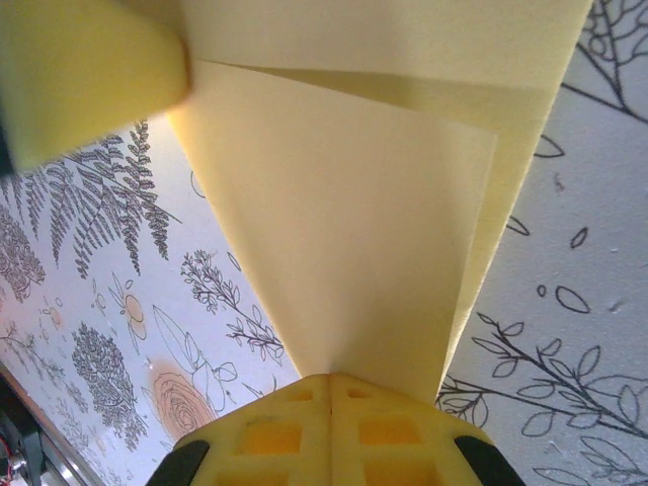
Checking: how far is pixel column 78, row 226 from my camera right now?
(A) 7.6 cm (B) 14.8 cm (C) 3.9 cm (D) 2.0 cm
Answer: (B) 14.8 cm
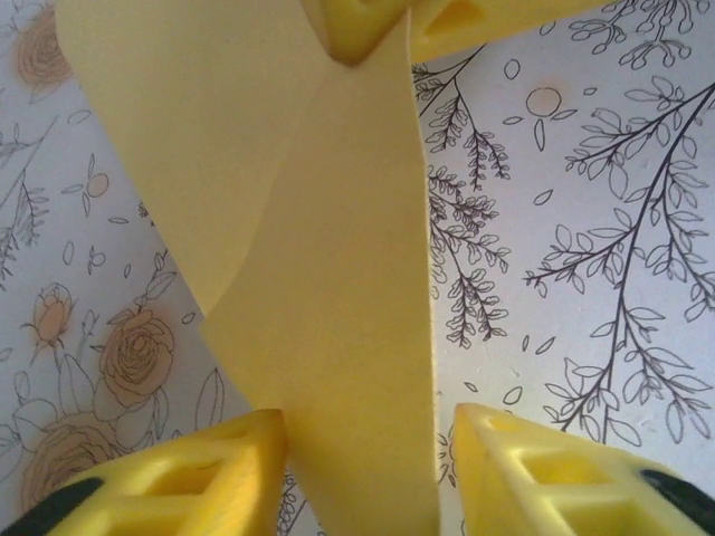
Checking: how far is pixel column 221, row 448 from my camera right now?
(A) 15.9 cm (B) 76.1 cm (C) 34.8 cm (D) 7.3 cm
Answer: (D) 7.3 cm
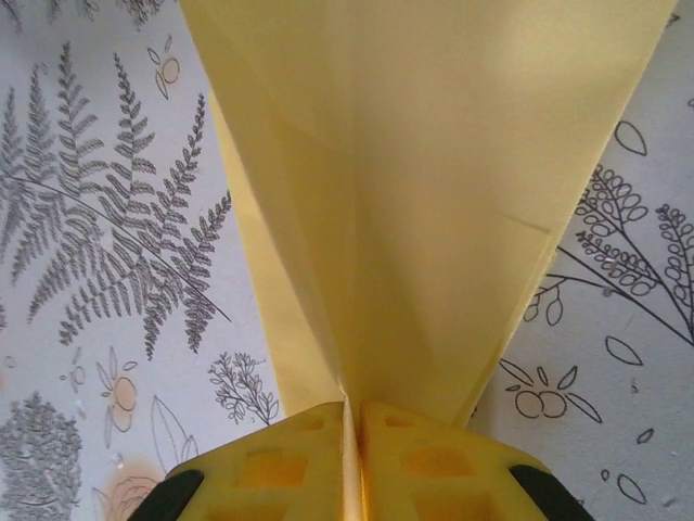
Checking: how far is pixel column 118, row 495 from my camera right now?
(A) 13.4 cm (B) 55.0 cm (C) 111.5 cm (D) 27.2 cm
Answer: (A) 13.4 cm
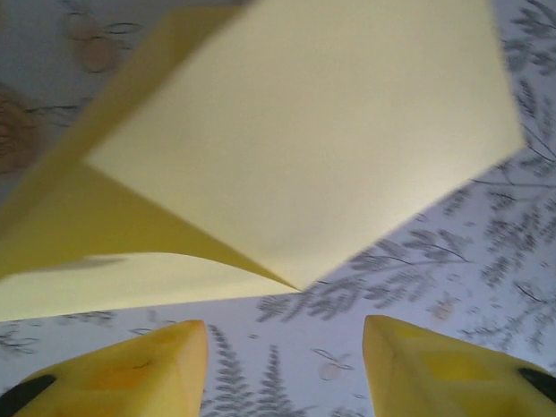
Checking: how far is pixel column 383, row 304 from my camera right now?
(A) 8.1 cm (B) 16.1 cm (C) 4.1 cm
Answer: (B) 16.1 cm
